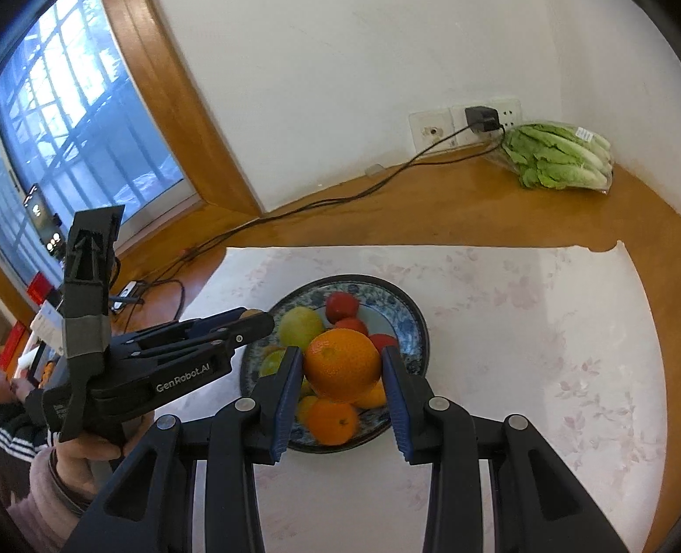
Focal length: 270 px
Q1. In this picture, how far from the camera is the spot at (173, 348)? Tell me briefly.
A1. The depth is 12.9 centimeters.

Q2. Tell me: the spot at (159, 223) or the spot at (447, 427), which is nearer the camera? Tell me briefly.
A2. Going with the spot at (447, 427).

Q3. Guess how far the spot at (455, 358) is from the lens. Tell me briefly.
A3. The camera is 19.8 centimeters from the spot at (455, 358).

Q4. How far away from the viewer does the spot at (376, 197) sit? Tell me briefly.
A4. I'd estimate 42.9 centimeters.

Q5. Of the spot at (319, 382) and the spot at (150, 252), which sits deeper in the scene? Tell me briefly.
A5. I'd go with the spot at (150, 252).

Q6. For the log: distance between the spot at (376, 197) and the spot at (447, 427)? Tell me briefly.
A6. About 40.5 centimeters.

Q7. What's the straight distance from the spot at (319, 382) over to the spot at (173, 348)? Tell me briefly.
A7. Roughly 8.9 centimeters in a straight line.

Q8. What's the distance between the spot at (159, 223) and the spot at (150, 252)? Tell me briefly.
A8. It's about 7.4 centimeters.

